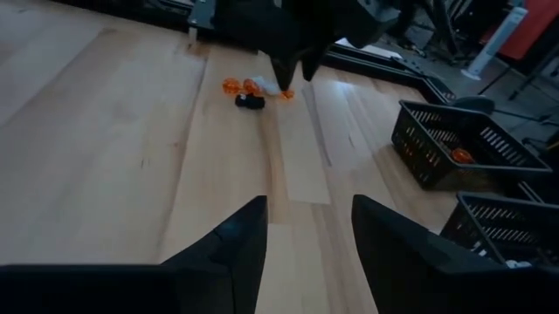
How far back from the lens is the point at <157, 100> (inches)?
About 11.7 in from the camera.

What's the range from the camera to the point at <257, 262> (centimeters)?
About 8.5 cm.

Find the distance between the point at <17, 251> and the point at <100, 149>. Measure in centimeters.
Best guess: 9.2 cm.

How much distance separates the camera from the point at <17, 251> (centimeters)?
I'd say 16.1 cm.

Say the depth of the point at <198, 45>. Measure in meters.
Estimated at 0.416 m.

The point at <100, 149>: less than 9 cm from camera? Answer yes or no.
No

